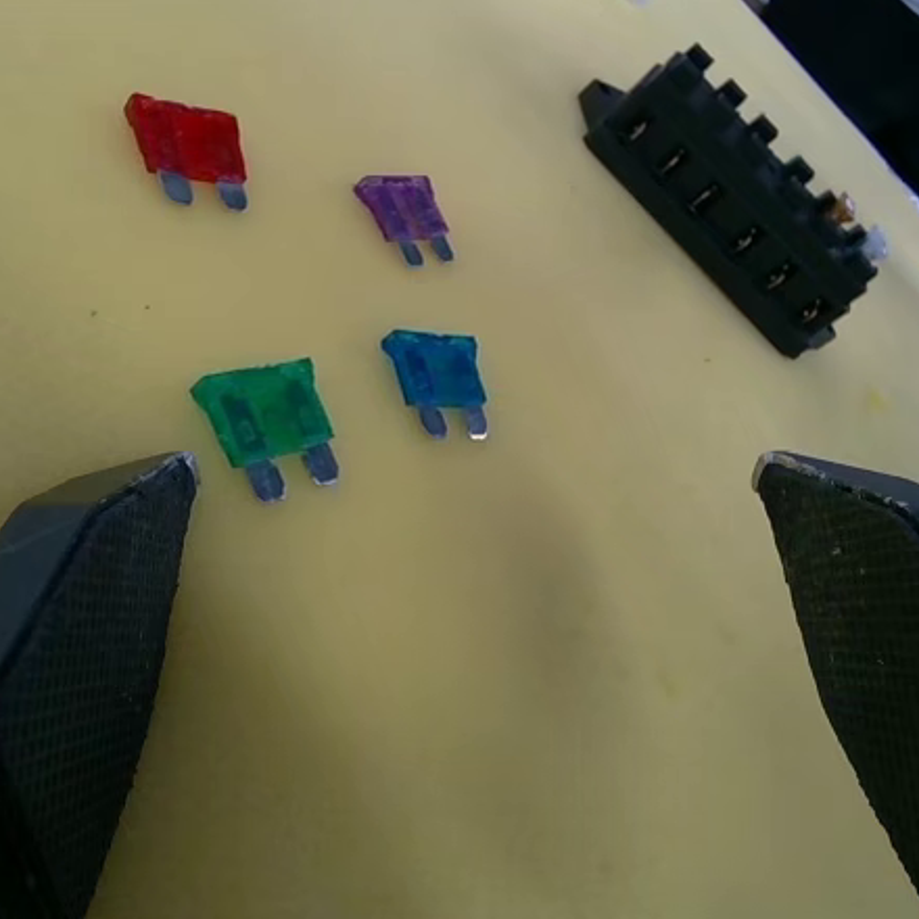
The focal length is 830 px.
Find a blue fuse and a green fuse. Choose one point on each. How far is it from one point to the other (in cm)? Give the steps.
Blue fuse: pixel (433, 364), depth ~ 14.2 cm
Green fuse: pixel (266, 412), depth ~ 11.5 cm
Offset in the image plane ~ 2.6 cm
Depth offset = 14.2 - 11.5 = 2.7 cm
Distance = sqrt(offset in the image plane**2 + depth offset**2) = sqrt(2.6**2 + 2.7**2) = 3.7 cm
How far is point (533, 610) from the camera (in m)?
0.13
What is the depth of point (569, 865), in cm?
10.5
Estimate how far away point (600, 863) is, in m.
0.11
